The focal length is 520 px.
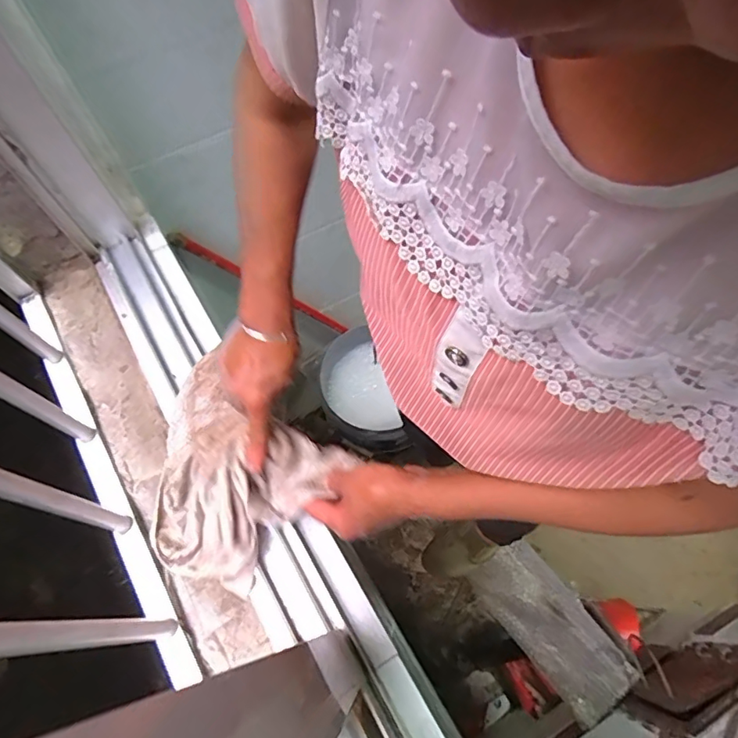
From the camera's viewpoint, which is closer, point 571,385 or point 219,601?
point 571,385

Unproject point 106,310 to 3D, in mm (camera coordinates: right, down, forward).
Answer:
(-358, -79, 706)

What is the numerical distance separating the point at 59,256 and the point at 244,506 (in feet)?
1.52

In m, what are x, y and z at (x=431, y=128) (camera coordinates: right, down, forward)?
(0.029, -0.112, 0.240)

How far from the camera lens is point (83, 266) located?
74.2cm

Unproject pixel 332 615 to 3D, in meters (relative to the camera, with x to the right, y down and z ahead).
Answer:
(-0.037, 0.251, 0.527)

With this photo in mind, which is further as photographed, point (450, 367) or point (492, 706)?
point (492, 706)

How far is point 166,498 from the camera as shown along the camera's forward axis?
23.03 inches

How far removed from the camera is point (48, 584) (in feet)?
4.38

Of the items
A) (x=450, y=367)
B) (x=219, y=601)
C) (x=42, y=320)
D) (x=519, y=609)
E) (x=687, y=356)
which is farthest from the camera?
(x=519, y=609)

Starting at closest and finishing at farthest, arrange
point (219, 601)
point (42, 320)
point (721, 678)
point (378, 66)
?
point (378, 66)
point (219, 601)
point (42, 320)
point (721, 678)

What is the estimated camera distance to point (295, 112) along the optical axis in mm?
434

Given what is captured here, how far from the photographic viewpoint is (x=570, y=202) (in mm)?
206

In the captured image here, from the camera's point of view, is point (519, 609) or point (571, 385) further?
point (519, 609)

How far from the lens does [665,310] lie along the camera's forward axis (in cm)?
20.7

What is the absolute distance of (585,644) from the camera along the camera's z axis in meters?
1.10

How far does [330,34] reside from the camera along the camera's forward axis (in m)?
0.27

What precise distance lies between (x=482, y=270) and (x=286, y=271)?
28.3cm

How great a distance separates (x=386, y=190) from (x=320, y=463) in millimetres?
343

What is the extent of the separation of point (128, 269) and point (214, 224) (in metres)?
0.26

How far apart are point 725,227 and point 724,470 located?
0.11 meters

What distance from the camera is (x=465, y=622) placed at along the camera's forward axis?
5.302ft

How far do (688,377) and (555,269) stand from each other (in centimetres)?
7.5
